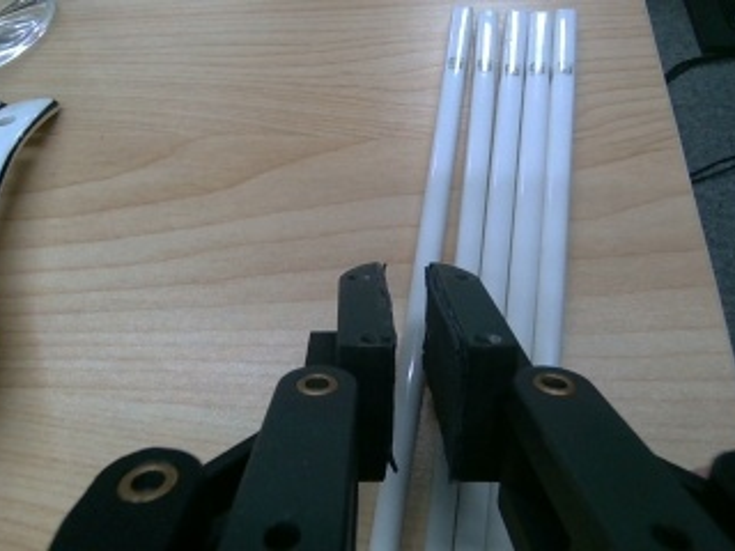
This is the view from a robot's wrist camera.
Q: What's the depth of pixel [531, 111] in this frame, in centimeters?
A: 14.5 centimeters, roughly.
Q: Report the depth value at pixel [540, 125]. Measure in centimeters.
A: 14.3 centimeters.
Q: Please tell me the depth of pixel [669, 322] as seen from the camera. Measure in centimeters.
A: I'd say 11.7 centimeters.
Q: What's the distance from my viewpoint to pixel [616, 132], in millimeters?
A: 147 millimeters or so.
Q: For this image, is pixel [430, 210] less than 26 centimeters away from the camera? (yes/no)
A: Yes
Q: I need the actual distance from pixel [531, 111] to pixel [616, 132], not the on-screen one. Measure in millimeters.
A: 26 millimeters
